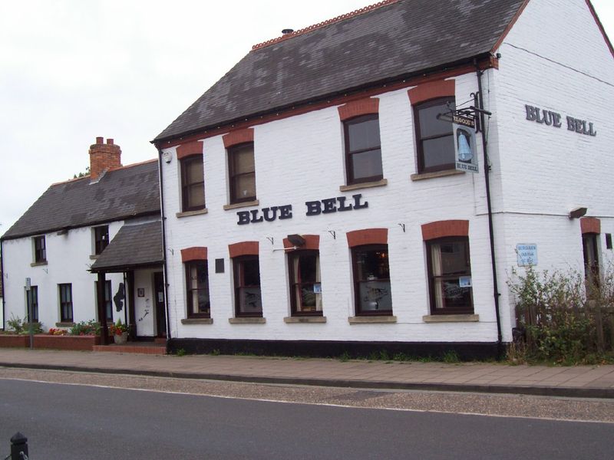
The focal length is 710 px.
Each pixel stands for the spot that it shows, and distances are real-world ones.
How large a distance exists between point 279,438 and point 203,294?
467 inches

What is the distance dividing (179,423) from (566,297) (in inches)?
318

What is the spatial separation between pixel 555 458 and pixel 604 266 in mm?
12037

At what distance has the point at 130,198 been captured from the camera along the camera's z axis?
26453mm

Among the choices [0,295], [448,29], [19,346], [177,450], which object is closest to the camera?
[177,450]

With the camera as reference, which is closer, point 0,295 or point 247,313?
point 247,313

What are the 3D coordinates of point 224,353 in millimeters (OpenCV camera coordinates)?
(-2259, 3394, 19453)

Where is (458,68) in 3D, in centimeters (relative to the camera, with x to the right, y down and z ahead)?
(319, -340, 1497)

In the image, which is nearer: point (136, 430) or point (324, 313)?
point (136, 430)

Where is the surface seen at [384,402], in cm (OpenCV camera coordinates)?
(124, 276, 1139)

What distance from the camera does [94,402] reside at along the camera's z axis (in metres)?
12.9

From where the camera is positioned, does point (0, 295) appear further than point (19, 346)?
Yes

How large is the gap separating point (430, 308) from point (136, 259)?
10588 millimetres

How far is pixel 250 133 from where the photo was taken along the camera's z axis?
745 inches

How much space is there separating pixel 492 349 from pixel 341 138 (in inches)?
238

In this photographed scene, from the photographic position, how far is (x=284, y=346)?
59.1 feet

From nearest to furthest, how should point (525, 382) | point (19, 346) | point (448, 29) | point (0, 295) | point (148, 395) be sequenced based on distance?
point (525, 382)
point (148, 395)
point (448, 29)
point (19, 346)
point (0, 295)

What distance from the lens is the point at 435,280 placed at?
15.5 meters

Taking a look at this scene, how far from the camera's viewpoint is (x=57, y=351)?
24.5 metres

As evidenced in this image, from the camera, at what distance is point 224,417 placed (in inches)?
417

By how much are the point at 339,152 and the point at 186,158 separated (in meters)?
5.65

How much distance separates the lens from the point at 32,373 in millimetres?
19047

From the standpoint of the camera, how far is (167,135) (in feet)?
67.7
